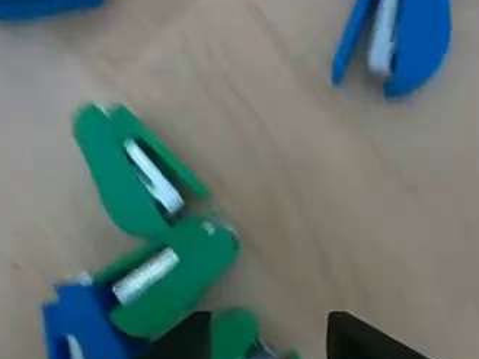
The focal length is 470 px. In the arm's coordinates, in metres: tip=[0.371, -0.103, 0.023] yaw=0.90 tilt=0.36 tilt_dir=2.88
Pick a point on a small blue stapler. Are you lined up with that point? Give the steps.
Small blue stapler: at (409, 6)
Spot straight below the gripper: (274, 314)
Offset right in the image: about 0.033 m
Offset up in the image: about 0.077 m
Image right, in the arm's axes = (cos(yaw), sin(yaw)) = (cos(0.90), sin(0.90)) = (0.622, 0.783)
Image up, in the arm's axes = (-sin(yaw), cos(yaw)) = (-0.783, 0.622)
Move = offset right * image right + offset up * image up = 0.033 * (0.622, 0.783) + 0.077 * (-0.783, 0.622) = (-0.040, 0.074) m
New position = tip + move = (0.371, -0.103) + (-0.040, 0.074) = (0.331, -0.029) m
Distance to move = sqrt((-0.040)^2 + 0.074^2) = 0.084 m
Lined up (within 0.02 m)? 0.084 >= 0.02, so no
